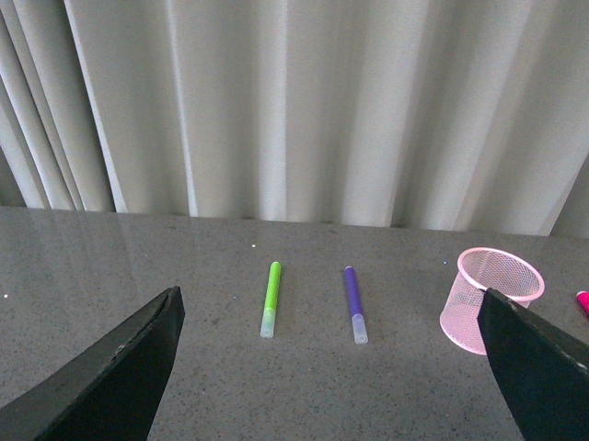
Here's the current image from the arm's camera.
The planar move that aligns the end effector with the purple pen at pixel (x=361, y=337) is 7.2 centimetres right and 26.6 centimetres down.
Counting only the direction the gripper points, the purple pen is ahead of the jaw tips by 23.6 centimetres.
